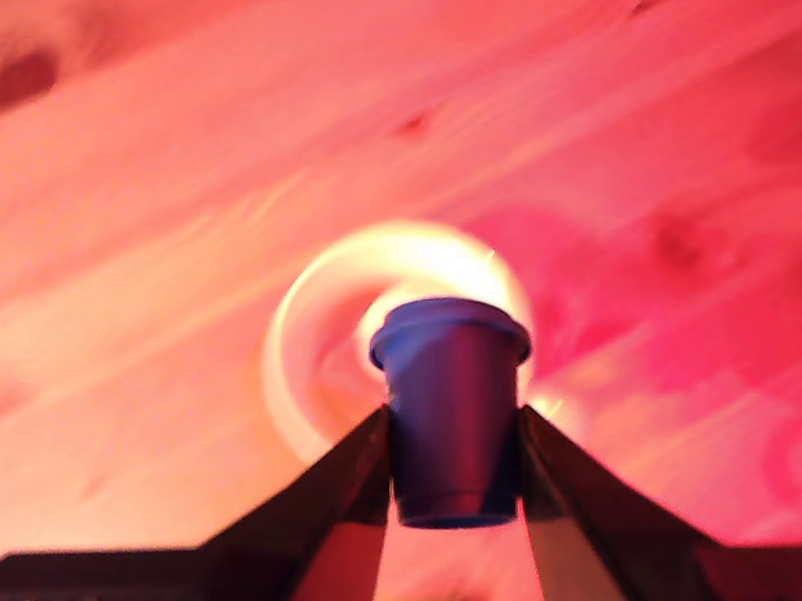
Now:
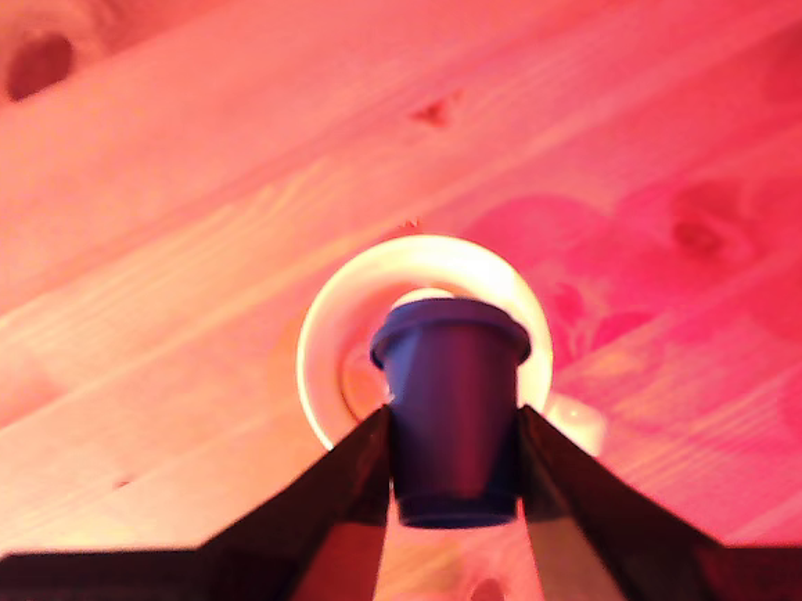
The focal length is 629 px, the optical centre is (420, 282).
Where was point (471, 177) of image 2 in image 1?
[452, 188]
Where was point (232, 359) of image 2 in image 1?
[207, 365]
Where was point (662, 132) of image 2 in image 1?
[640, 146]
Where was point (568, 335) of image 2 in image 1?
[548, 345]
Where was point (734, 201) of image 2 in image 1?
[712, 213]
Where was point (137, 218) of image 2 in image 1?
[118, 224]
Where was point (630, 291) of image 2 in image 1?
[611, 300]
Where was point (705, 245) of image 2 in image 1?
[686, 255]
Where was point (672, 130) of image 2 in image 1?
[649, 145]
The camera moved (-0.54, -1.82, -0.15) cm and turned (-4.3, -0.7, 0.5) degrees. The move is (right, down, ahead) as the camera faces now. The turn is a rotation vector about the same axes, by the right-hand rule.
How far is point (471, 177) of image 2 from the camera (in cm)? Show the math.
Match in image 1: (452, 188)
Lens distortion: small
Corrected for the turn = (452, 188) rotated by (4.3, 0.7, -0.5) degrees = (459, 139)
Parallax in y = 139 - 177 = -38 px
Pixels from centre = 139 - 282 = -143 px
Depth = (focal length · move down - pixels from centre · move ahead) / parallax = (629 · (-1.82) - (-143) · (-0.15)) / (-38) = (-1144.78 - 21.45) / (-38) = -1166.23 / (-38) = 30.7 cm
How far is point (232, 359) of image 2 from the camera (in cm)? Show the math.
Match in image 1: (207, 365)
Lens distortion: small
Corrected for the turn = (207, 365) rotated by (4.3, 0.7, -0.5) degrees = (218, 319)
Parallax in y = 319 - 359 = -40 px
Pixels from centre = 319 - 282 = 37 px
Depth = (focal length · move down - pixels from centre · move ahead) / parallax = (629 · (-1.82) - 37 · (-0.15)) / (-40) = (-1144.78 - (-5.55)) / (-40) = -1139.23 / (-40) = 28.5 cm
